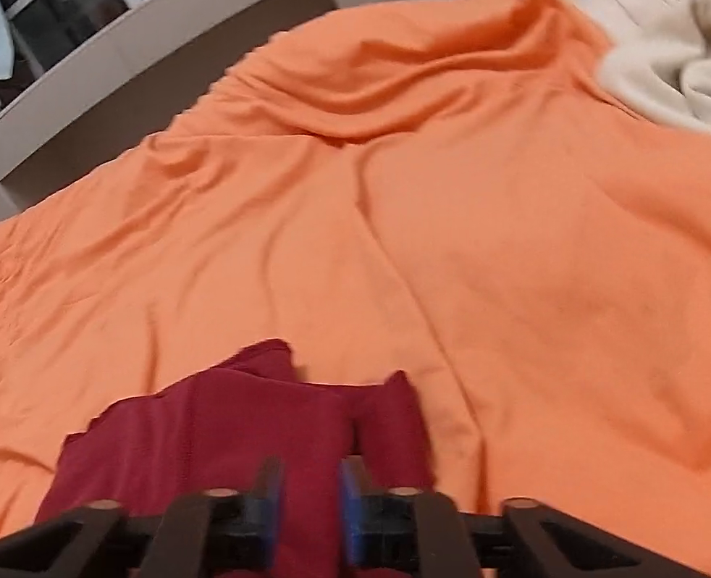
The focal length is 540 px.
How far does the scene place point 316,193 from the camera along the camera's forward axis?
0.581m

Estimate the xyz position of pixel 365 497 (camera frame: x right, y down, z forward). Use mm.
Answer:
(2, 37, 91)

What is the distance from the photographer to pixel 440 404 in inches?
10.68

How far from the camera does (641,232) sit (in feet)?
0.876

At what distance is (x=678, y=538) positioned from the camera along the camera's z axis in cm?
16.5

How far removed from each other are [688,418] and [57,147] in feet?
6.953

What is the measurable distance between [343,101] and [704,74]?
0.470 m

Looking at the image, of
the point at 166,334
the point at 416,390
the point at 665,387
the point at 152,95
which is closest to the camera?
the point at 665,387

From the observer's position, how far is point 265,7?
160.1 cm

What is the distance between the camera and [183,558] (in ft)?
0.213

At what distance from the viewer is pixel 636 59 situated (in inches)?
15.62

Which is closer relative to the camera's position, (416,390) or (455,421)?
(455,421)

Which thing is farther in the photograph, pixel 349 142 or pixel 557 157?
pixel 349 142

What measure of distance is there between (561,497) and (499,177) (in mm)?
242

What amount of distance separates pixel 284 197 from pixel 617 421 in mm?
479

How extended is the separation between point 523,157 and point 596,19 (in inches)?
10.10

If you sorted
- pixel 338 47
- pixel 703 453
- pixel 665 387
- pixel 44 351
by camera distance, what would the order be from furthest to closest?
pixel 338 47, pixel 44 351, pixel 665 387, pixel 703 453

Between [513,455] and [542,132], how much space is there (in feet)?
0.925

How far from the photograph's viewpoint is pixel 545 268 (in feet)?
0.939

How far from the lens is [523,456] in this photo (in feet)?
0.748

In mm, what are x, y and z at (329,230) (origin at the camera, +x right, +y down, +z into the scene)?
(-23, -52, 479)

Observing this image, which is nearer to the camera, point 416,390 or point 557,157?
point 416,390

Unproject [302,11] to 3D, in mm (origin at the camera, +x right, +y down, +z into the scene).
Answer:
(-157, -925, 1617)
